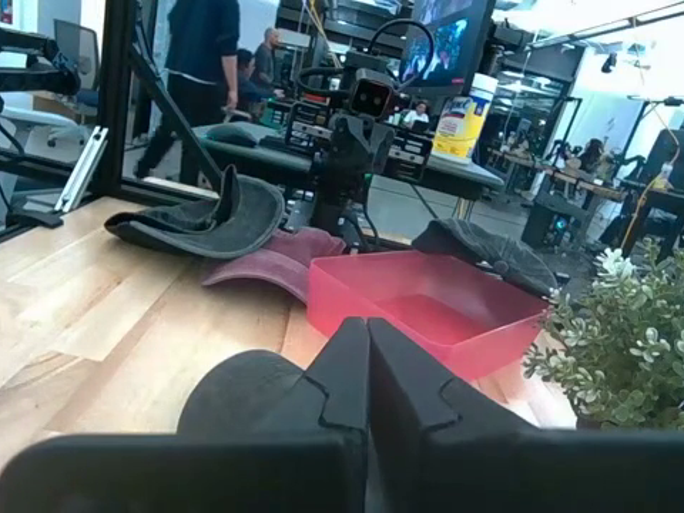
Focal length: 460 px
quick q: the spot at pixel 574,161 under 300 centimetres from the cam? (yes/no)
no
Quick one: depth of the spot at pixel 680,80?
485.0 centimetres
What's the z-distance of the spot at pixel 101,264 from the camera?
51.4 centimetres
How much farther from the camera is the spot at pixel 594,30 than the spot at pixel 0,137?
444.1 centimetres
